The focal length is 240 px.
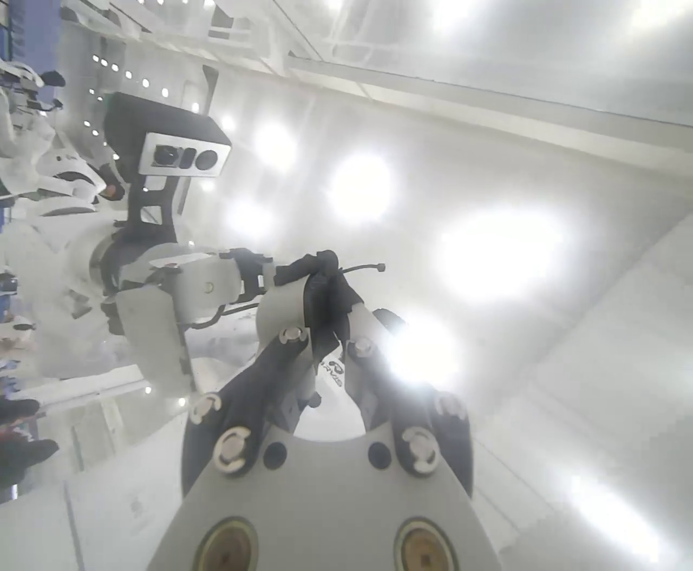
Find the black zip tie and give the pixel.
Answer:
[361, 266]

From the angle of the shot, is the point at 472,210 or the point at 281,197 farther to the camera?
the point at 281,197

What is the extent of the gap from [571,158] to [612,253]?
1.59 meters

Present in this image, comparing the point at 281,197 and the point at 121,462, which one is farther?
the point at 281,197

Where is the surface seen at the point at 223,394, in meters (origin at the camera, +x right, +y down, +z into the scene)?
(-0.033, 0.034, 0.074)

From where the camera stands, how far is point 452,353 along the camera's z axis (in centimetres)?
481.8

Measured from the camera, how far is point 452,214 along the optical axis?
4339 millimetres

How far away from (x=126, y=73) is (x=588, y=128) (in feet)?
25.31

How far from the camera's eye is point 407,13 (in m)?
3.91

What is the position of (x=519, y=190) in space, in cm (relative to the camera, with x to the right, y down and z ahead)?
(305.7, -153.6, 396.3)

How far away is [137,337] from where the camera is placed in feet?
0.51

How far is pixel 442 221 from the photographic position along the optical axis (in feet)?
14.44

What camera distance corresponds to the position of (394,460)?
0.199 feet

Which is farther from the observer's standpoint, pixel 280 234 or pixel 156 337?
pixel 280 234

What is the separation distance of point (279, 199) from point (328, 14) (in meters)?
3.28

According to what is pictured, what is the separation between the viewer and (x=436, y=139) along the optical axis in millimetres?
4227

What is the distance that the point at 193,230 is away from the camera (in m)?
5.63

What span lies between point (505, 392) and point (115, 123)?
6.01 metres
